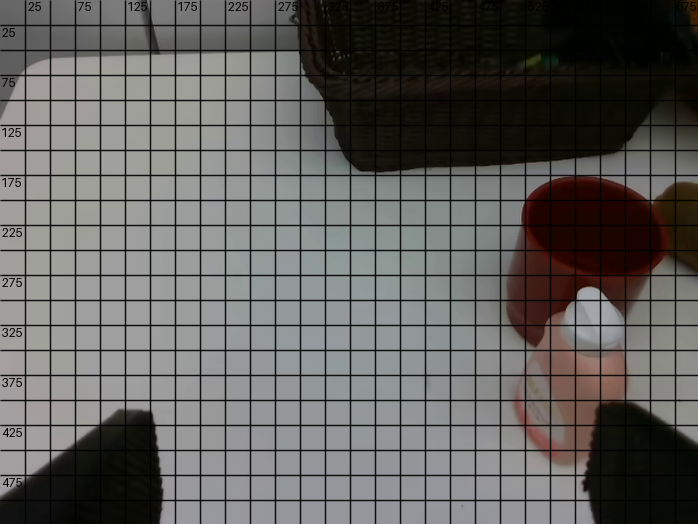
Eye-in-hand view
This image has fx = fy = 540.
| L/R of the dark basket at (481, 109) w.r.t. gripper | right |
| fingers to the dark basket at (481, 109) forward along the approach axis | 39 centimetres |
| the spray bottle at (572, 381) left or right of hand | right |
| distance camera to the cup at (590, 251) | 41 centimetres |
